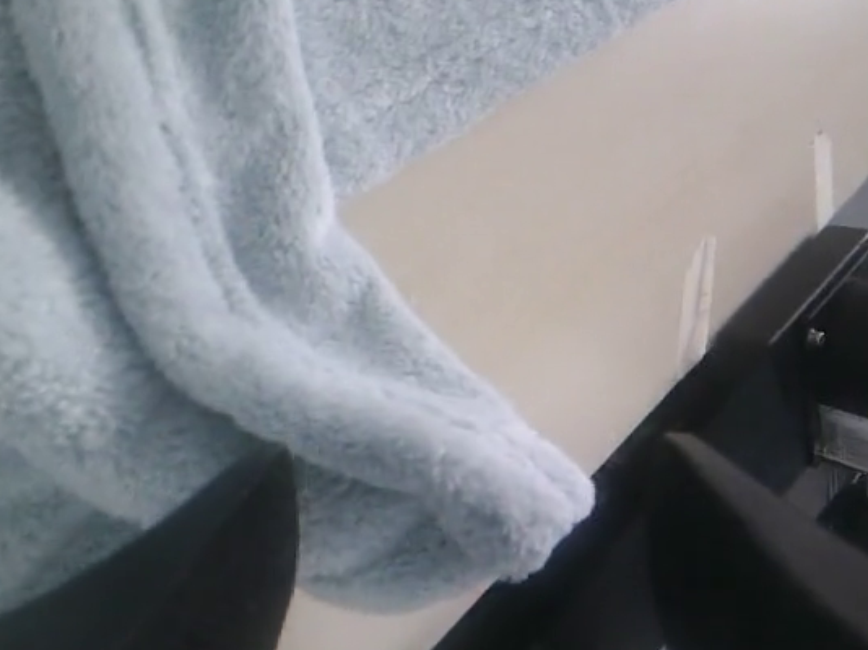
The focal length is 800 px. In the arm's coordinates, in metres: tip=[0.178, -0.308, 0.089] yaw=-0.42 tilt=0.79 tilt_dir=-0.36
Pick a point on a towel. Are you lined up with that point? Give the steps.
Towel: at (150, 291)
Where the gripper would land if lowered straight down: (298, 429)
Error right in the picture ≈ -0.012 m
Error up in the picture ≈ 0.024 m
Picture right, in the arm's axes = (cos(yaw), sin(yaw)) = (cos(-0.42), sin(-0.42)) = (0.913, -0.408)
Picture up, in the arm's axes = (-sin(yaw), cos(yaw)) = (0.408, 0.913)
Move = error right * picture right + error up * picture up = -0.012 * (0.913, -0.408) + 0.024 * (0.408, 0.913) = (-0.001, 0.027) m
Target = tip + move = (0.178, -0.308) + (-0.001, 0.027) = (0.177, -0.281) m
Distance to move = sqrt((-0.001)^2 + 0.027^2) = 0.027 m
Lined up (within 0.02 m)? 0.027 >= 0.02, so no
